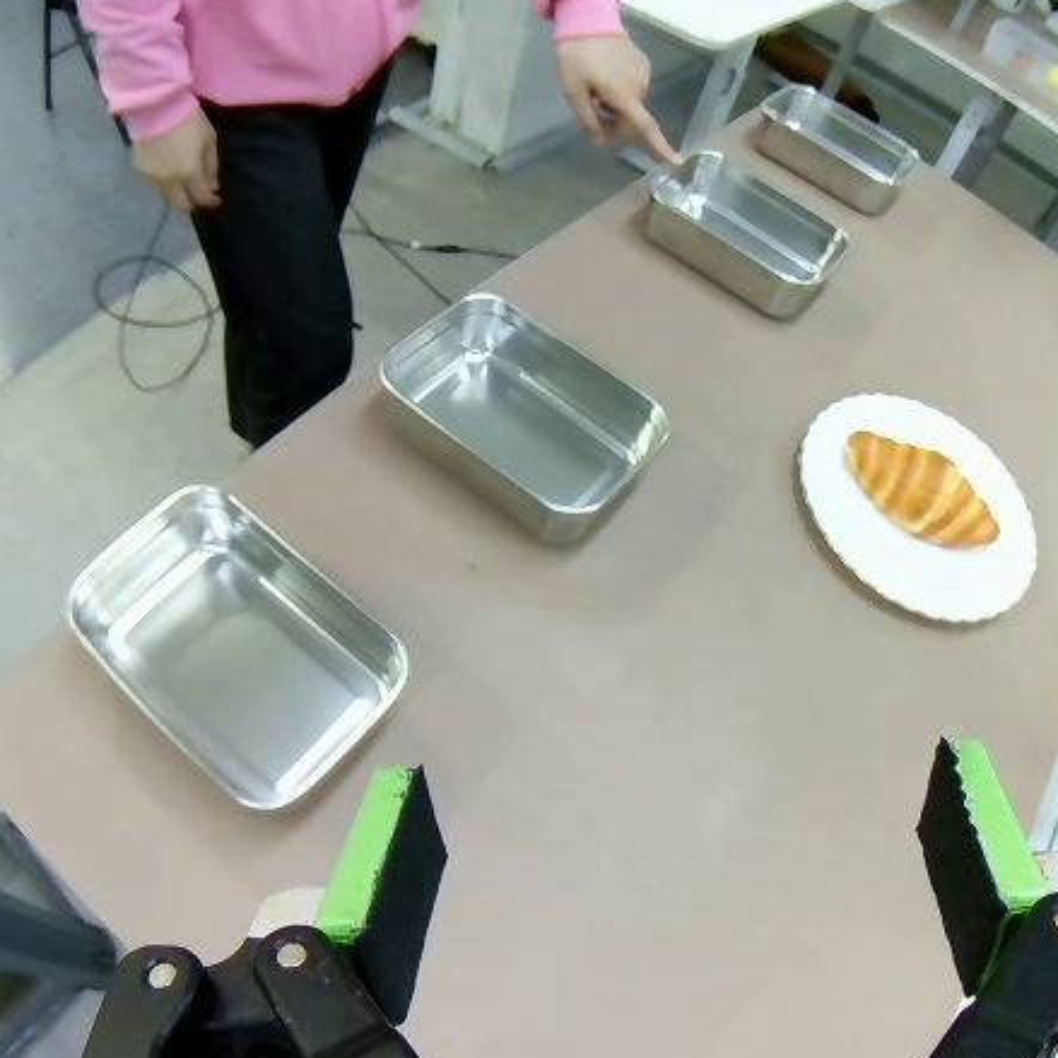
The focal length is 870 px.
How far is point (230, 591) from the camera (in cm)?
50.8
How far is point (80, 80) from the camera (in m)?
2.049
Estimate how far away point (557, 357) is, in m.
0.634
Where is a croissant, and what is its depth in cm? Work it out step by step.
Position in the image: (917, 485)
Edges: (855, 434), (983, 544)
Size in the image = √((983 − 855)² + (544 − 434)²) = 169 px
Actual size ≈ 14.1 cm
Depth = focal length × actual size ÷ size in the image = 870 × 14.1 ÷ 169 = 72.6 cm
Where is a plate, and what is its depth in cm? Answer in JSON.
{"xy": [938, 582], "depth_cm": 65.7}
